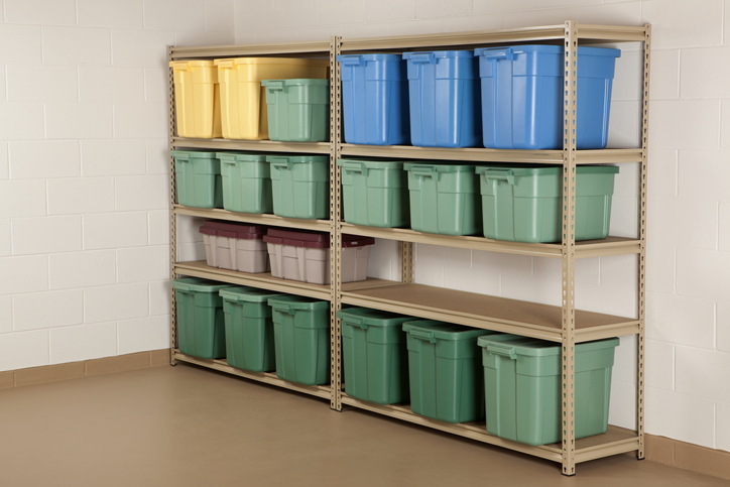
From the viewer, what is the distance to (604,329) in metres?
4.61

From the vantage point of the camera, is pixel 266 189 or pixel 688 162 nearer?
pixel 688 162

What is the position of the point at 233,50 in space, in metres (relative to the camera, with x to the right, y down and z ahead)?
(-0.91, -1.33, 6.21)

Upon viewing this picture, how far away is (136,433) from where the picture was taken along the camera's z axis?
5258mm

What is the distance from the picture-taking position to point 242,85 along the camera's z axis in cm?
596

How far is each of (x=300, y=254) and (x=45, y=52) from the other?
2.30 meters

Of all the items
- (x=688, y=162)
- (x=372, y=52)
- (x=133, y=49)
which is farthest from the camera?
(x=133, y=49)

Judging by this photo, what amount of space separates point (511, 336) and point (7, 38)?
12.9ft

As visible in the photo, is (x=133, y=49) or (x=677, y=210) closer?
(x=677, y=210)

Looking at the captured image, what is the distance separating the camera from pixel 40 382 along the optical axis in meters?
6.39

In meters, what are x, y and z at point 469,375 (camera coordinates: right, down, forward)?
(0.58, 0.73, 4.98)

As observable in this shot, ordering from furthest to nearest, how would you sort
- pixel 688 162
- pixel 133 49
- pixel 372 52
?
1. pixel 133 49
2. pixel 372 52
3. pixel 688 162

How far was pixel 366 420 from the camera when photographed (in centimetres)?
550

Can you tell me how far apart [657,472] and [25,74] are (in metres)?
4.77

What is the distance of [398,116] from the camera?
5160 mm

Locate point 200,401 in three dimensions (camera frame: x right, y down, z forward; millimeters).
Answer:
(-1086, 1042, 5910)

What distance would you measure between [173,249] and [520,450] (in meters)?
3.36

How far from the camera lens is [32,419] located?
5531 millimetres

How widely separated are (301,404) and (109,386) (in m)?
1.47

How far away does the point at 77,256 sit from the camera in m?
6.53

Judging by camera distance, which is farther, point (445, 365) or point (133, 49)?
point (133, 49)

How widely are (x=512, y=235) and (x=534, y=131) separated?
54 cm

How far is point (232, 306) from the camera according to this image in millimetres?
6301
